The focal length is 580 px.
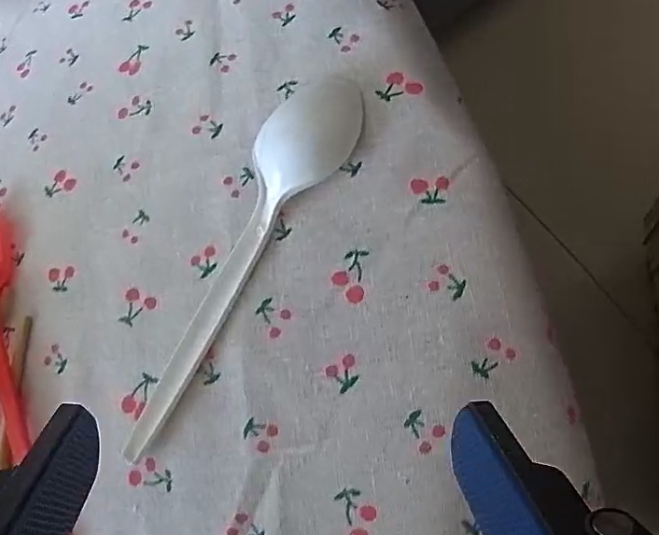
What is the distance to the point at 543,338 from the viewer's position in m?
0.17

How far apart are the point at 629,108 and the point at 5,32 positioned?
536mm

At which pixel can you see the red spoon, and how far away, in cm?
(4, 351), 20.5 cm

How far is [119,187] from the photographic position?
0.22 metres

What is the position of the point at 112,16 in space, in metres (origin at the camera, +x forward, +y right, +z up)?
(0.257, -0.108, 0.128)

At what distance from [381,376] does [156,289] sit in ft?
0.29

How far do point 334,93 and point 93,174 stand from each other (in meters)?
0.11

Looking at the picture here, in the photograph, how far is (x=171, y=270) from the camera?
0.678 ft

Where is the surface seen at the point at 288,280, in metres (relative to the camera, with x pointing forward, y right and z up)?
(0.195, -0.014, -0.004)

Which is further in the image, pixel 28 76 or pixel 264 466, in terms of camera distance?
pixel 28 76

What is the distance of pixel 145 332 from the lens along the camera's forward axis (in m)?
0.20

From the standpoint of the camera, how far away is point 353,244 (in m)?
0.19

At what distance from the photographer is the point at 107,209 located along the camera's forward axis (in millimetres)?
222

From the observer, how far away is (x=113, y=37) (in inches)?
9.91

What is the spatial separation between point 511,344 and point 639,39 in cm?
52.1

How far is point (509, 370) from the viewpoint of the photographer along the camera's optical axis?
168 mm

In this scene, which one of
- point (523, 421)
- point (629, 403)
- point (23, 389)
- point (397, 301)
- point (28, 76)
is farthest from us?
point (629, 403)

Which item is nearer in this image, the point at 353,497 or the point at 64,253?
the point at 353,497
